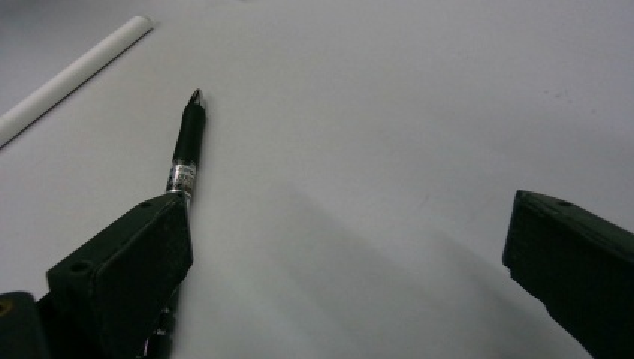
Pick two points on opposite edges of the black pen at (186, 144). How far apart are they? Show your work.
Actual span ~ 1.1 cm
Edge pixels: (176, 143), (200, 147)
Apparent span = sqrt((200 - 176)**2 + (147 - 143)**2) = 24 px
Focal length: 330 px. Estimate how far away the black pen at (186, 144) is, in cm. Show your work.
Depth = focal length * actual span / apparent span = 330 * 1.1 / 24 = 15.1 cm
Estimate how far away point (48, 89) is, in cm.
21.5
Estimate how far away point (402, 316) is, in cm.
11.0
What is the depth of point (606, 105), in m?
0.138
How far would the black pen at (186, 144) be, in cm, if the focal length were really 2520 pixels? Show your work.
Depth = focal length * actual span / apparent span = 2520 * 1.1 / 24 = 115.5 cm
